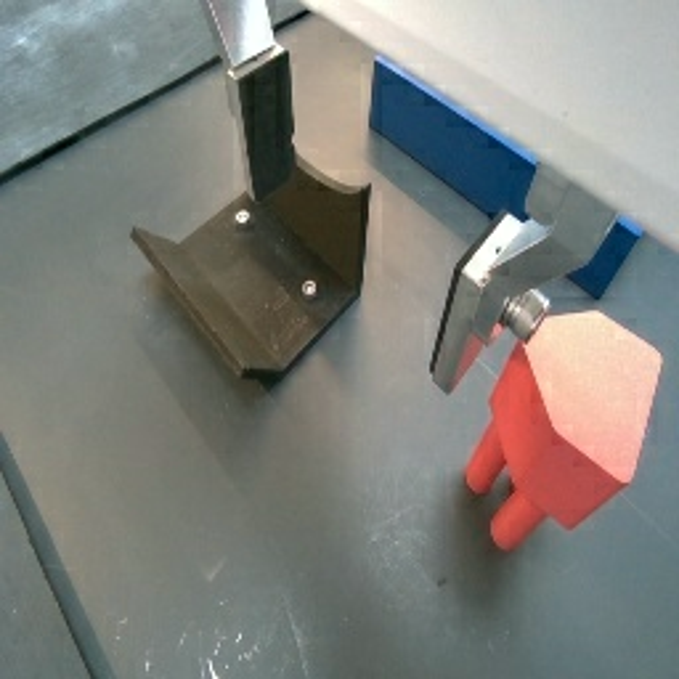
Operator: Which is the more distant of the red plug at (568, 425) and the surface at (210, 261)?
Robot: The surface at (210, 261).
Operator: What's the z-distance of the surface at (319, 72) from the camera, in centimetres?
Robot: 43 centimetres.
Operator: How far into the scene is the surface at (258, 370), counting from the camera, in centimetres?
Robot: 24 centimetres.
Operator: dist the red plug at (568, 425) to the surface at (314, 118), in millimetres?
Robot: 326 millimetres.
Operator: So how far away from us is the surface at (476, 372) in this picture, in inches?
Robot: 11 inches.
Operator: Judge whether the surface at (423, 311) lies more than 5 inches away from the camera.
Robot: Yes.
